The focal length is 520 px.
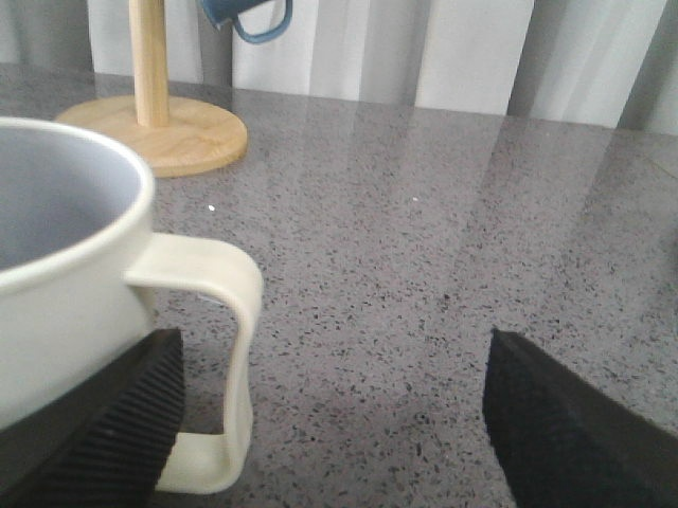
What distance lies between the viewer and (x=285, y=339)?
21.9 centimetres

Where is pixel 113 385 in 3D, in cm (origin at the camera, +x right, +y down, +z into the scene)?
(-3.8, 2.4, 8.7)

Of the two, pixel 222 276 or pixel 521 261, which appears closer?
pixel 222 276

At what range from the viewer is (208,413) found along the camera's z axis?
0.185 meters

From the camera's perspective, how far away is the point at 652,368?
0.230 meters

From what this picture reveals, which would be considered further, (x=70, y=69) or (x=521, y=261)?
(x=70, y=69)

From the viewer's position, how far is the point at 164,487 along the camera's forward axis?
15.2 cm

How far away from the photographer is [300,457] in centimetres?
17.3

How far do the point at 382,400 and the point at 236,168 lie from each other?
0.214 m

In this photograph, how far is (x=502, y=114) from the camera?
54.0cm

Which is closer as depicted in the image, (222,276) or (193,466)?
(222,276)

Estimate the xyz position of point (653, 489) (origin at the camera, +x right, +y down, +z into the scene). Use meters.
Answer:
(0.036, 0.029, 0.061)

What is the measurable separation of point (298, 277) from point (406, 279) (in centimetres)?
5.6

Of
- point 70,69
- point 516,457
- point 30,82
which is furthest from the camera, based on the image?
point 70,69

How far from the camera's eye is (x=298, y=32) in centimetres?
48.7

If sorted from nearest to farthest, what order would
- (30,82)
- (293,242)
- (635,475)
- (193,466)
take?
1. (635,475)
2. (193,466)
3. (293,242)
4. (30,82)

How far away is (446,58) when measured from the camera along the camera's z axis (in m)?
0.509

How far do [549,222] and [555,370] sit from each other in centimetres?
26.5

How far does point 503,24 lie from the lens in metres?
0.489

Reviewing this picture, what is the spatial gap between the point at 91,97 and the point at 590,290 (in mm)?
408

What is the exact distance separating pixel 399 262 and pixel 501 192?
134mm

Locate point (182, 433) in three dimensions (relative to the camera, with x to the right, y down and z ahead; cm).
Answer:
(-4.9, 5.9, 16.1)

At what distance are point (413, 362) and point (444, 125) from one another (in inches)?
12.71
